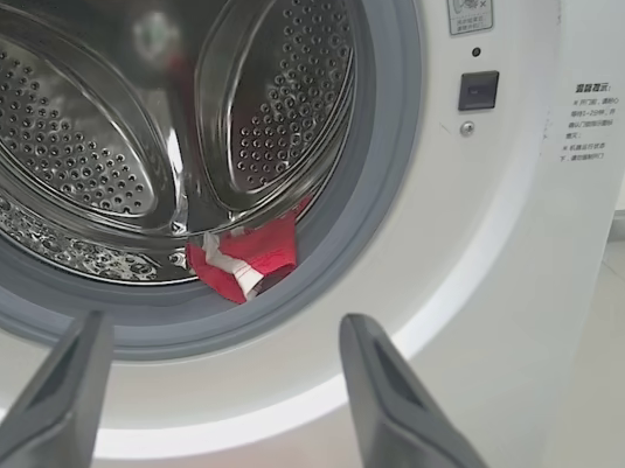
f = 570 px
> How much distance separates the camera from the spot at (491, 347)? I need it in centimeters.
38.5
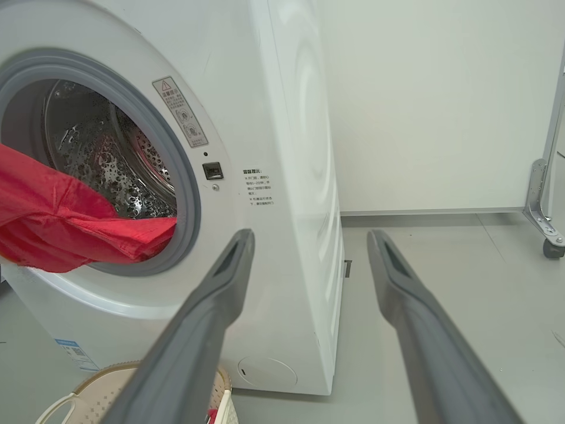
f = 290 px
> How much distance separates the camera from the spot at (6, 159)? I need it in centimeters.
28.0
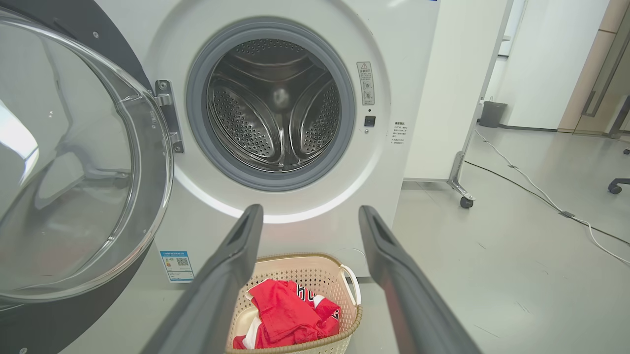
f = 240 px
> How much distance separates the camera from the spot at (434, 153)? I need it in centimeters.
113.0
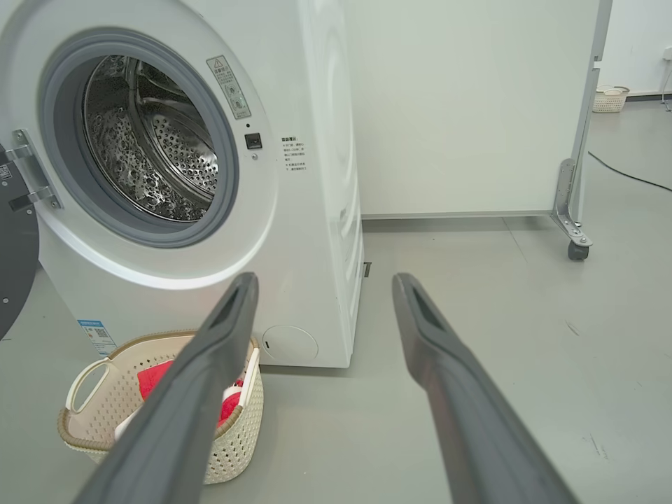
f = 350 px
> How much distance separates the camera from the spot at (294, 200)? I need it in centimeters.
46.6
